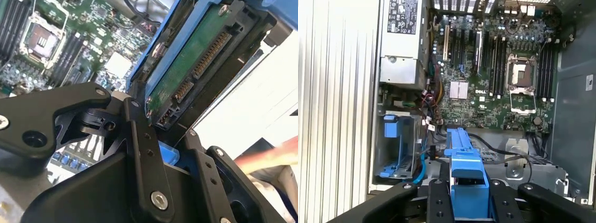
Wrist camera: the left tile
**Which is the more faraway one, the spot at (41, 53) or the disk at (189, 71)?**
The spot at (41, 53)

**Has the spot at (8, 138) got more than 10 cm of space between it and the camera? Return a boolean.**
False

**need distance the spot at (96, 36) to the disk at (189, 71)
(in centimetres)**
38 cm

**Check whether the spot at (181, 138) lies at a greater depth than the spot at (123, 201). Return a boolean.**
True

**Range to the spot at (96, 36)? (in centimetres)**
43 cm

